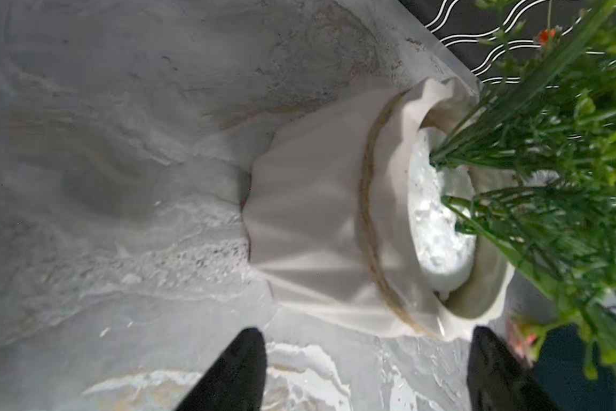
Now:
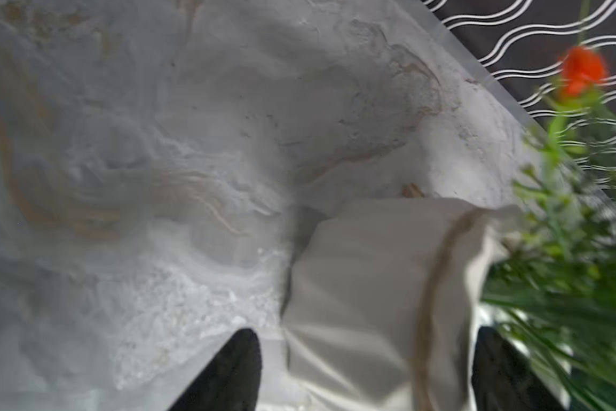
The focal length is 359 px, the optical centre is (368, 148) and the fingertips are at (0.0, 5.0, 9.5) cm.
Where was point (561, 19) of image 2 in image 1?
out of view
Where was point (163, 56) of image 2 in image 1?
out of view
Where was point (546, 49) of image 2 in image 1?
[490, 9]
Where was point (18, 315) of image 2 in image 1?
out of view
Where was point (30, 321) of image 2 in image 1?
out of view
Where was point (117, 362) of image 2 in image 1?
out of view
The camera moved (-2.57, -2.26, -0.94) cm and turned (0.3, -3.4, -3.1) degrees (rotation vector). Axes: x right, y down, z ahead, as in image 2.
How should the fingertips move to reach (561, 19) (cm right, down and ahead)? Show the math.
Match in image 1: out of view, so can't triangulate
Depth ≈ 25.7 cm
Right of the camera ≈ 13.8 cm
Down from the camera ≈ -8.7 cm
Offset = (right, down, depth) − fingertips = (13.8, -8.7, 25.7) − (0.0, 5.0, 9.5) = (13.8, -13.7, 16.2) cm
Would the fingertips close on that exact spot? no
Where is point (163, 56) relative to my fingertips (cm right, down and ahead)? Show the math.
Match in image 1: out of view, so can't triangulate
Depth ≈ 12.5 cm
Right of the camera ≈ -7.2 cm
Down from the camera ≈ -3.0 cm
Offset = (right, down, depth) − fingertips = (-7.2, -3.0, 12.5) − (0.0, 5.0, 9.5) = (-7.2, -8.0, 3.0) cm
Would the fingertips close on that exact spot? no
